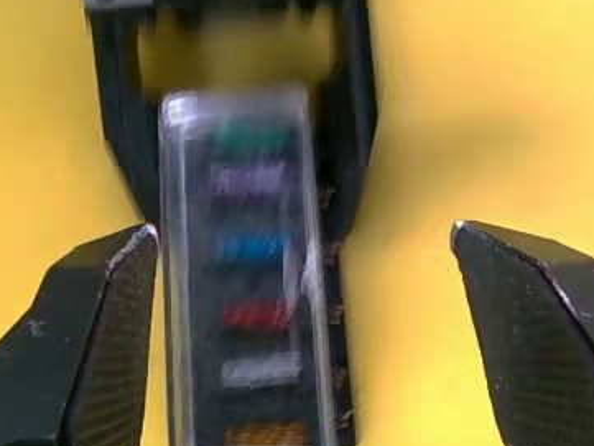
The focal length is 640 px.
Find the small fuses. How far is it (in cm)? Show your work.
Position in the image: (254, 275)
Edge pixels: (165, 290), (324, 283)
Span in the image = √((324 - 165)² + (290 - 283)²) = 159 px
Physical span ≈ 3.9 cm
Distance from the camera = focal length × physical span / span in the image = 640 × 3.9 / 159 = 15.7 cm
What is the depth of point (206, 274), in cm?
15.6
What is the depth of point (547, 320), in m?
0.07
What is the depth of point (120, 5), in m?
0.17
